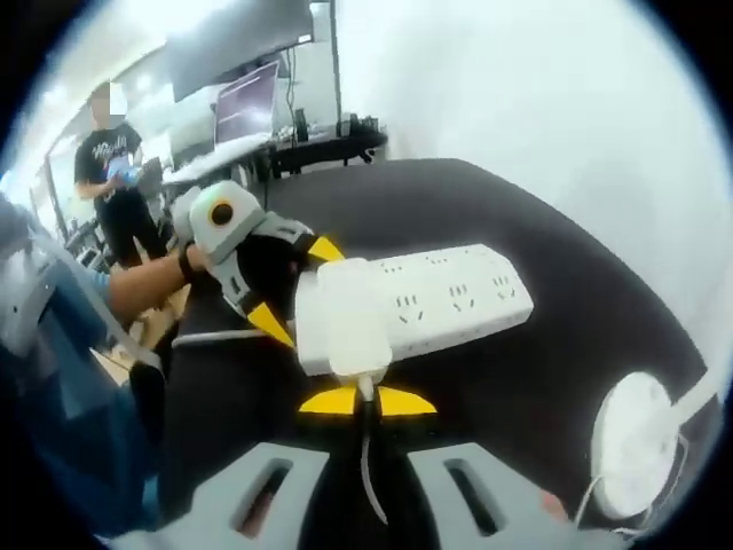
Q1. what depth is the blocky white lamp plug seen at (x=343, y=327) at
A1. approx. 12.1cm

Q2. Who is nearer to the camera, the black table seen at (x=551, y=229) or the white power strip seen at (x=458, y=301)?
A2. the white power strip

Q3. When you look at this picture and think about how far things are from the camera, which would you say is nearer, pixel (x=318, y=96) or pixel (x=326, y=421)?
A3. pixel (x=326, y=421)

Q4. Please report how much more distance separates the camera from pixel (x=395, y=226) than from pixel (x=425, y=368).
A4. approx. 17.0cm

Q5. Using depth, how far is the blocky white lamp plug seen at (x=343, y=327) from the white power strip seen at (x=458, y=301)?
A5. approx. 10.6cm

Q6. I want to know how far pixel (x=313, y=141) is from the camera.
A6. approx. 115.1cm

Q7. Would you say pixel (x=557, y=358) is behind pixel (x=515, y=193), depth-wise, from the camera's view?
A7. no

